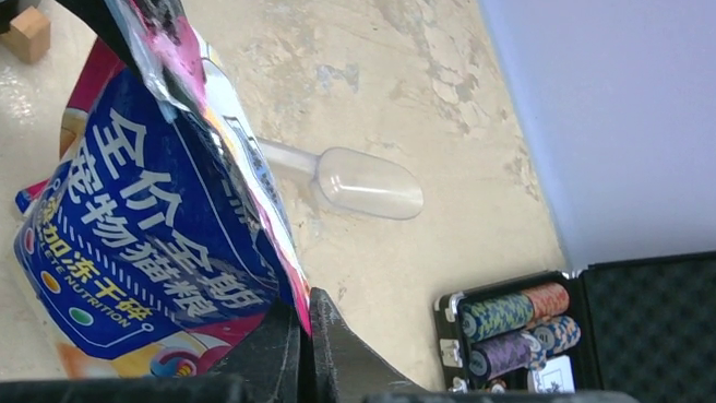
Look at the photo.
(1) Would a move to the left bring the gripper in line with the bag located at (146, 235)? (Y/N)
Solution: Y.
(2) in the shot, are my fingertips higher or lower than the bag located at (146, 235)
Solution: Lower.
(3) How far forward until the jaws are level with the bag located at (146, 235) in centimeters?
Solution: 3.0 centimeters.
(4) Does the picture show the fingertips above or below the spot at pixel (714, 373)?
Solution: Above.
